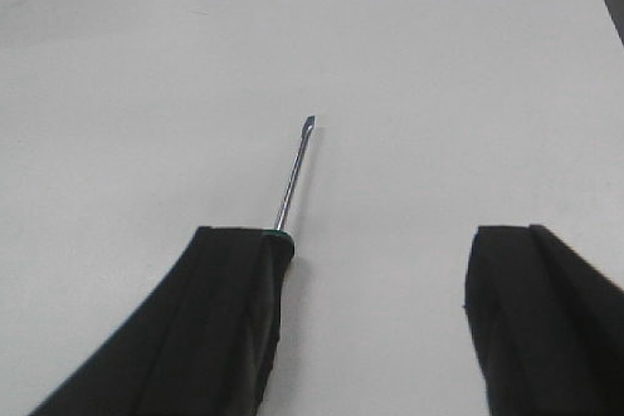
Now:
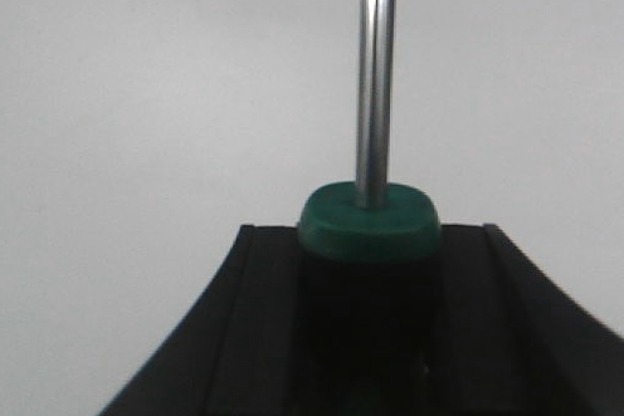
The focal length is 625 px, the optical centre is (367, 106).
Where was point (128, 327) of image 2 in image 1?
out of view
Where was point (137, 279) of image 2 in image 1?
out of view
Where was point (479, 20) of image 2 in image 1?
[279, 45]
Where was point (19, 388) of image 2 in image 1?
out of view
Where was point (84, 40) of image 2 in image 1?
out of view
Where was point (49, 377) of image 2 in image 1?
out of view
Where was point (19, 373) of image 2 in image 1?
out of view
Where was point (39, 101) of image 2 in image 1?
out of view
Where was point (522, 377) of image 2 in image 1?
on the gripper
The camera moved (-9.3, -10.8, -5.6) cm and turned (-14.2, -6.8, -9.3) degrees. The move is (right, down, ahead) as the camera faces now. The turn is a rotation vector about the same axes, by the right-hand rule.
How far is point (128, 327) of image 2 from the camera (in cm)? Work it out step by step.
Same point in image 1: out of view, so can't triangulate
Estimated depth: about 45.1 cm
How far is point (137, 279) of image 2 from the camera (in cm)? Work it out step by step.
Same point in image 1: out of view, so can't triangulate
Estimated depth: about 46.9 cm
